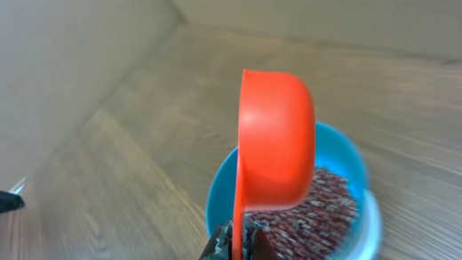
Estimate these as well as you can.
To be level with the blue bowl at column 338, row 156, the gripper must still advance 19.9 cm.
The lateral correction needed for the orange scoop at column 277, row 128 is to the right.
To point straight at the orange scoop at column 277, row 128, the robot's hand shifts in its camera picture up.
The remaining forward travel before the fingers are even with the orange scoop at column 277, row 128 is 2.1 cm.
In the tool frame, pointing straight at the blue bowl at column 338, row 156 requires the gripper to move down.
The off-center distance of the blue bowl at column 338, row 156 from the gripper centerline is 9.8 cm to the right.
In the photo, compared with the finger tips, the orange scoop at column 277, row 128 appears higher.
